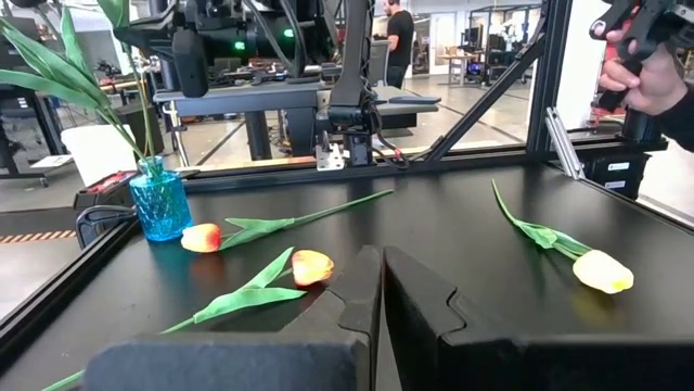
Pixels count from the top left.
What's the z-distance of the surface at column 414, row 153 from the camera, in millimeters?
about 729mm
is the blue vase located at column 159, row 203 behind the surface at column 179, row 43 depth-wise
yes
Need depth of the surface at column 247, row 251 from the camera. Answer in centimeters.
about 43.7cm
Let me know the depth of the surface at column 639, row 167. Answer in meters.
about 0.708m
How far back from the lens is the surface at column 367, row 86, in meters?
about 0.635m
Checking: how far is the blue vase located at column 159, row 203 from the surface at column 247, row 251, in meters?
about 0.137m
